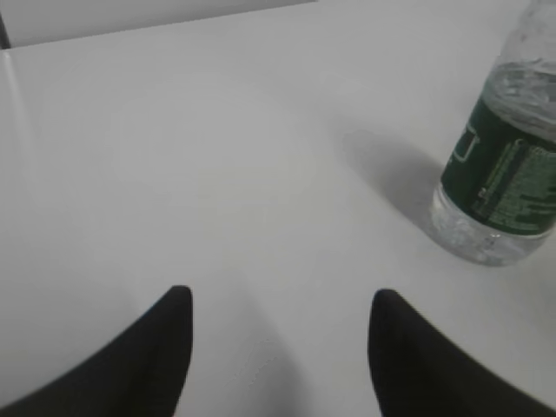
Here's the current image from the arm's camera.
Work out how much the end effector should move sideways and vertically to point at the bottle at (504, 192).
Options: right: 99 mm and up: 4 mm | left: 99 mm and up: 4 mm
right: 99 mm and up: 4 mm
